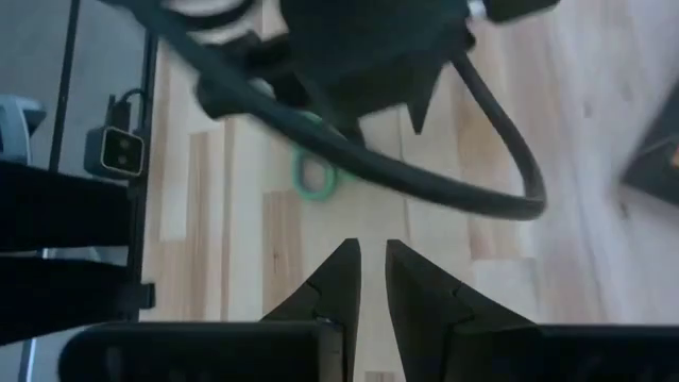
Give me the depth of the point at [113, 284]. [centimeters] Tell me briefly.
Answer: The point at [113, 284] lies at roughly 35.4 centimeters from the camera.
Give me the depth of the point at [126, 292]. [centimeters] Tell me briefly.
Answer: The point at [126, 292] lies at roughly 34.7 centimeters from the camera.
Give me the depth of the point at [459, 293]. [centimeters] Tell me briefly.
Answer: The point at [459, 293] lies at roughly 7.0 centimeters from the camera.
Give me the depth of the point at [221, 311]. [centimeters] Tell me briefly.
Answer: The point at [221, 311] lies at roughly 31.7 centimeters from the camera.
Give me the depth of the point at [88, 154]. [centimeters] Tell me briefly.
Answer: The point at [88, 154] lies at roughly 33.1 centimeters from the camera.
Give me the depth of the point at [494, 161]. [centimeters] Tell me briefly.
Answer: The point at [494, 161] lies at roughly 26.8 centimeters from the camera.
